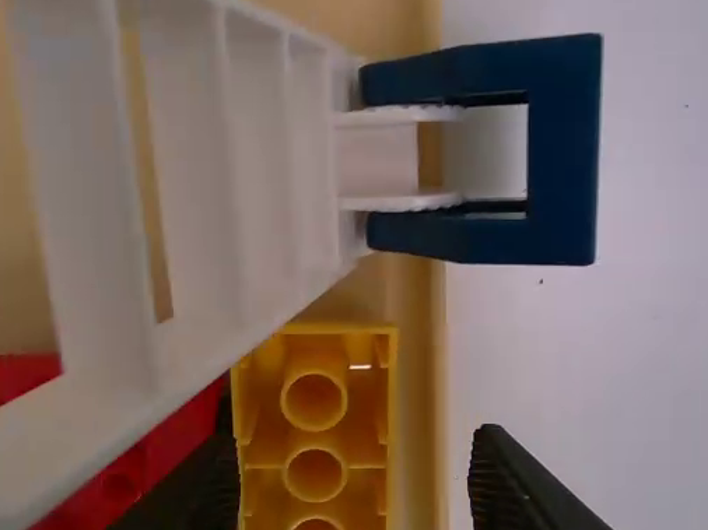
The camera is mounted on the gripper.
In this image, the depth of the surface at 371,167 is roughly 0.095 m.
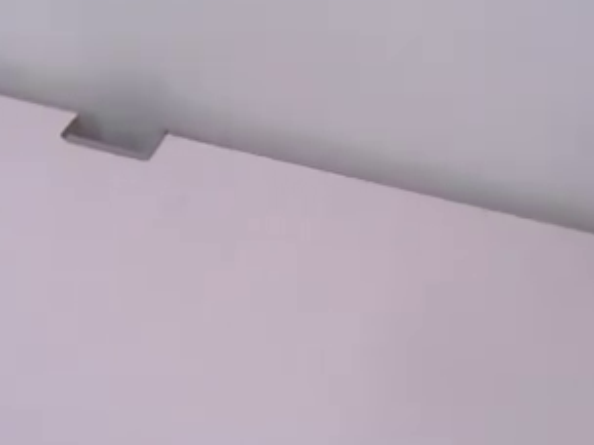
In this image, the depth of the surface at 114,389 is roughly 0.366 m.
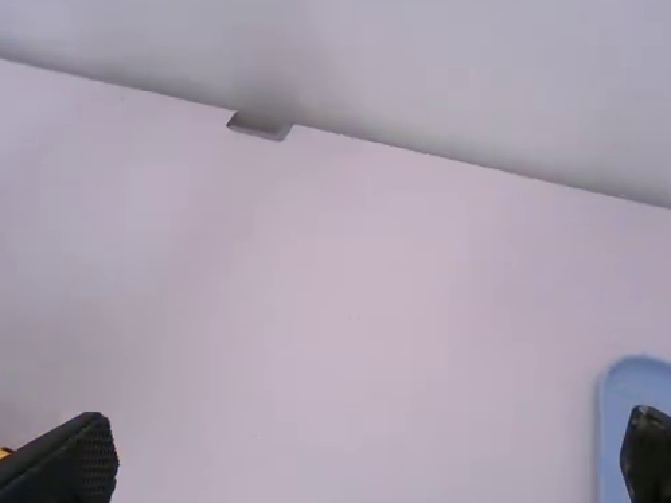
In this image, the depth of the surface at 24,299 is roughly 0.419 m.
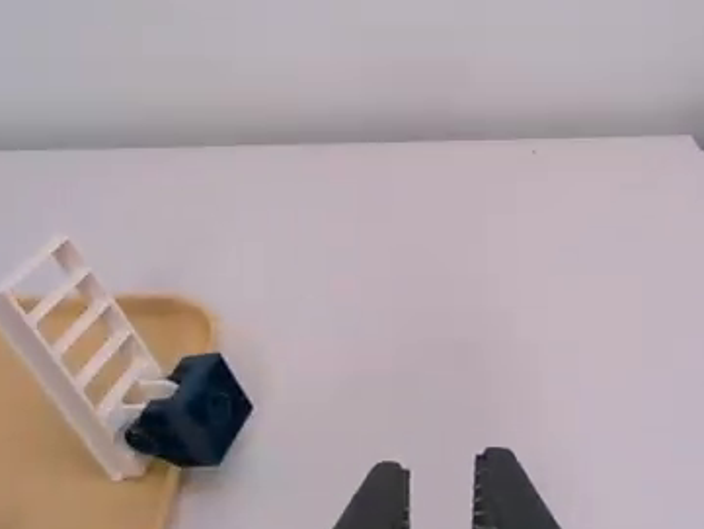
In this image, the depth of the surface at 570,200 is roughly 0.481 m.
